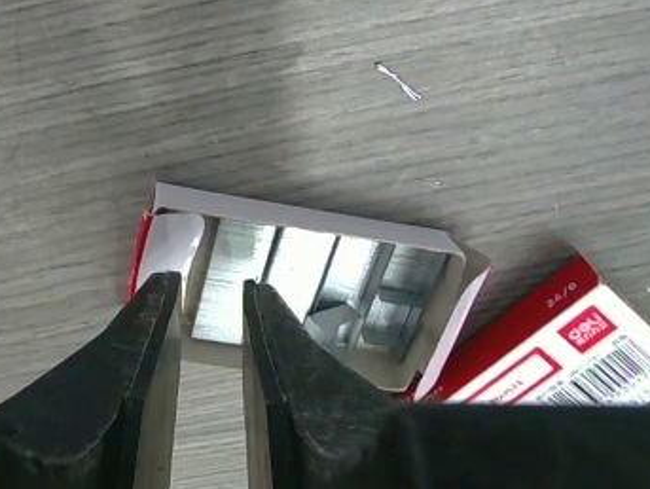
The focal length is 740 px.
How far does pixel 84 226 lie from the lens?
0.519ft

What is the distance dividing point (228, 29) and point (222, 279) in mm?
57

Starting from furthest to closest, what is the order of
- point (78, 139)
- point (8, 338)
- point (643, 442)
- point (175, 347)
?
point (8, 338) → point (78, 139) → point (175, 347) → point (643, 442)

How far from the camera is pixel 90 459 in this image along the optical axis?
0.049 meters

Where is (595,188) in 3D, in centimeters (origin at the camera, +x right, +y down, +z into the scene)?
(6.0, -1.3, 17.6)

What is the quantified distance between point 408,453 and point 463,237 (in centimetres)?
14.5

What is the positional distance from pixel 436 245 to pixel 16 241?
0.305 ft

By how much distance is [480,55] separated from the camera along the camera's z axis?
15.4cm

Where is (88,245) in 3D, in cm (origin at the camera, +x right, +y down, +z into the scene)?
(-5.3, 0.0, 16.1)

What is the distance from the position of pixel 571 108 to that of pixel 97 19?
0.327 ft

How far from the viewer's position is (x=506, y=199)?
0.174 m

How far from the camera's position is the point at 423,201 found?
170 millimetres

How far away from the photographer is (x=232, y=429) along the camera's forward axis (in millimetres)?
198

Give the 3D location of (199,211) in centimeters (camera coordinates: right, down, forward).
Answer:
(-2.7, -0.7, 15.6)

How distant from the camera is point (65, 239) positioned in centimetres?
15.9

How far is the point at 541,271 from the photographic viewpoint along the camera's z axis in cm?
18.7

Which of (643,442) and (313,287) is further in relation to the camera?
(313,287)

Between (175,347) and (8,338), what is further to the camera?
(8,338)

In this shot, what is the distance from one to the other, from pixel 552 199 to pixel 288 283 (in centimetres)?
6.2

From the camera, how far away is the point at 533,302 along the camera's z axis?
0.183 meters

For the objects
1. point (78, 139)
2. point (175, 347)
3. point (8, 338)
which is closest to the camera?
point (175, 347)

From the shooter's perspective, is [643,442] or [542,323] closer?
[643,442]

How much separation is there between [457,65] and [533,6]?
0.058ft
